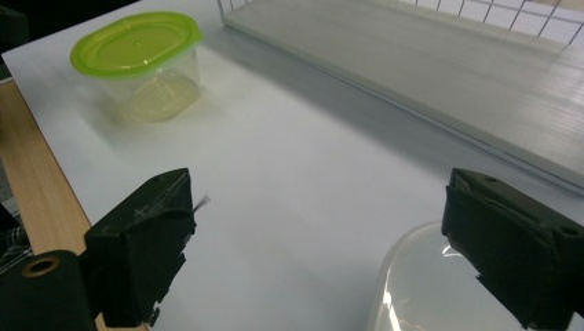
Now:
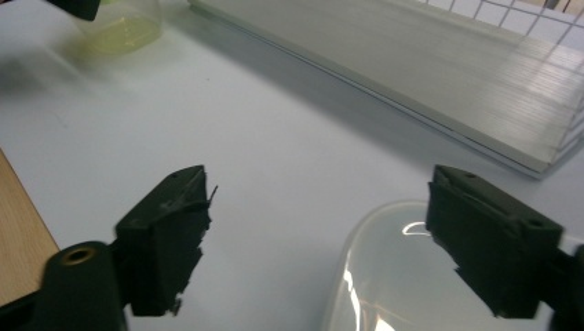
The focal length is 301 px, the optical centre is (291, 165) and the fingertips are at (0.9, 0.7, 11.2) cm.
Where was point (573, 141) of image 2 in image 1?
out of view
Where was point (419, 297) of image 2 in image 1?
[461, 320]
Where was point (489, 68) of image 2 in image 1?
[528, 80]
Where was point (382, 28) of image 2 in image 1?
[412, 42]
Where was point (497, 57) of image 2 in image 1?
[537, 68]
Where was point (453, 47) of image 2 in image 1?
[488, 59]
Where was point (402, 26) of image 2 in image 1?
[434, 40]
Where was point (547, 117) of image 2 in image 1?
out of view
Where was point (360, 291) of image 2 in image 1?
[398, 309]
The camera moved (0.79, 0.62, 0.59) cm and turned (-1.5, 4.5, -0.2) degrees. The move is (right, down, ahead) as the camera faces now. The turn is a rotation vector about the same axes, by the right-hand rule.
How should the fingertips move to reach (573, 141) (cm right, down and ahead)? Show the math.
In image 1: out of view, so can't triangulate
Estimated depth ≈ 20.7 cm
Right of the camera ≈ 19.6 cm
Down from the camera ≈ -1.7 cm
From the fingertips = (right, down, depth) − fingertips = (19.6, -1.7, 20.7) − (0.9, 0.7, 11.2) = (18.7, -2.4, 9.5) cm
If I closed now, would that point be between the fingertips? no
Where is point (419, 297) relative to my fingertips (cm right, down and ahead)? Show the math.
In image 1: (461, 320)
Lens distortion: small
Without the rotation = (461, 320) rotated by (1.5, -4.5, 0.2) degrees = (429, 305)
Shift in x = 429 − 419 = 10 px
Pixels from centre = 429 − 291 = 138 px
Depth = (focal length × move right − pixels from centre × move ahead) ÷ shift = (301 × 0.79 − 138 × 0.59) ÷ 10 = (237.79 − 81.42) ÷ 10 = 156.37 ÷ 10 = 15.6 cm
Right of the camera = (x − centre x) × depth ÷ focal length = (419 − 291) × 15.6 ÷ 301 = 6.6 cm
Down from the camera = (y − centre y) × depth ÷ focal length = (297 − 165) × 15.6 ÷ 301 = 6.8 cm
From the fingertips = (right, down, depth) − fingertips = (6.6, 6.8, 15.6) − (0.9, 0.7, 11.2) = (5.7, 6.1, 4.4) cm
If I closed now, would that point be between the fingertips? no
